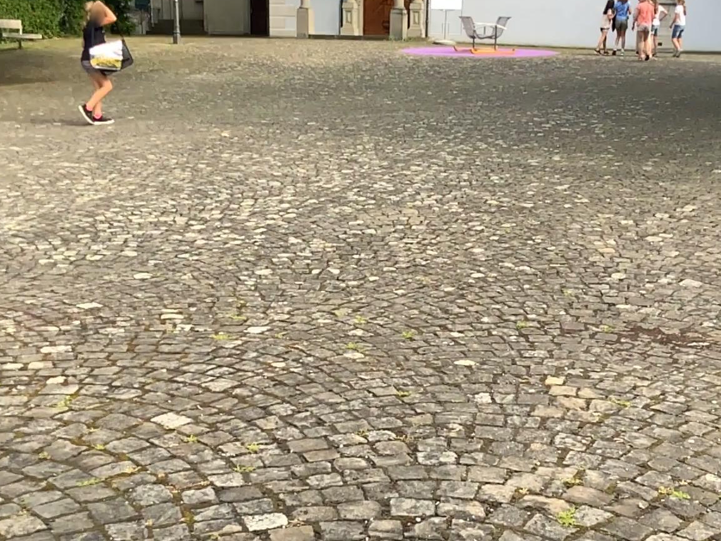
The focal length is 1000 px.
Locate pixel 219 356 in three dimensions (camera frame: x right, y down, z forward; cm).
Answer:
(-52, 32, 369)

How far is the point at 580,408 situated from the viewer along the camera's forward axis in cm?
314

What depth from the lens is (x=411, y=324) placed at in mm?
4156

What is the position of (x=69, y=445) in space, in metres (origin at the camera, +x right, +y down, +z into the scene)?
(-0.80, 0.48, 2.80)

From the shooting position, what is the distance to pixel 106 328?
4.05 m

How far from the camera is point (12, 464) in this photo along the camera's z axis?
2.66 metres

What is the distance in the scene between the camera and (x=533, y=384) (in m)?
3.38

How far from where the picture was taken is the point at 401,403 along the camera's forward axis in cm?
318

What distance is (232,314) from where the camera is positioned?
4281 millimetres

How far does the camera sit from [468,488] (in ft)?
8.23

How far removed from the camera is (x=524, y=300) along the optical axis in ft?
14.9

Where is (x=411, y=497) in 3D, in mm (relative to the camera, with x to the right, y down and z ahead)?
(126, 560, 2451)
